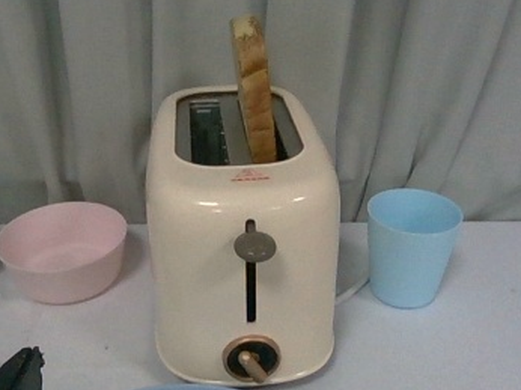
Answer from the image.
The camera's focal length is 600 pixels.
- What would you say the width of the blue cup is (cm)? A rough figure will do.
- 7 cm
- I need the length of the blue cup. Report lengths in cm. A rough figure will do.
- 10 cm
